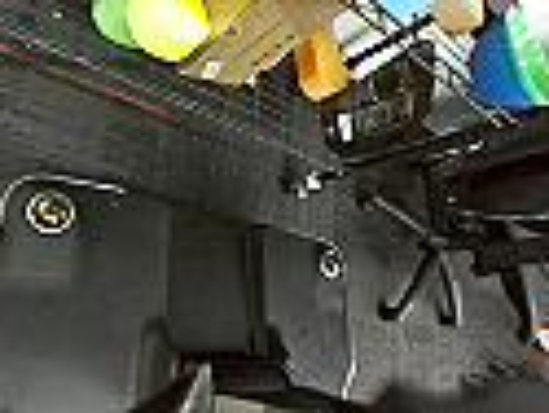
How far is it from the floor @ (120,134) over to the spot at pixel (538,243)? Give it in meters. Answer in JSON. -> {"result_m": 1.020}
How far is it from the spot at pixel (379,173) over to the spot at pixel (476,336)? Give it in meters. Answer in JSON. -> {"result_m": 0.927}
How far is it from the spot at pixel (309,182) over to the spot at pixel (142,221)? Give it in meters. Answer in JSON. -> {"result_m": 0.640}
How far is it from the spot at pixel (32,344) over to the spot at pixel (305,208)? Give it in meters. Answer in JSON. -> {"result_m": 0.876}
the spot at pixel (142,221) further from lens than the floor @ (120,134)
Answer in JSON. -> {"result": false}
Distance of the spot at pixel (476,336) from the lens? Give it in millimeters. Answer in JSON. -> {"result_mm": 1802}
